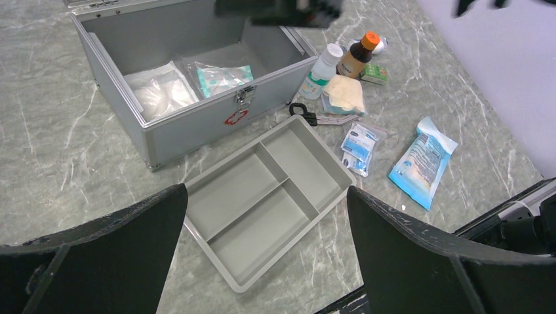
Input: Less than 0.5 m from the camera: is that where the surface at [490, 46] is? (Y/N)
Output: N.
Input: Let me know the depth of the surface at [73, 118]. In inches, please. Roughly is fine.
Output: 14 in.
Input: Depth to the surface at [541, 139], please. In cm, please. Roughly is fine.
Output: 67 cm.
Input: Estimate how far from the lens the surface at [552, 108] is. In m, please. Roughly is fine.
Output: 0.64 m.
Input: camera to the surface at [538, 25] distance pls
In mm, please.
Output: 627 mm.
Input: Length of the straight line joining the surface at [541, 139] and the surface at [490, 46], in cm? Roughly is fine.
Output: 26 cm.
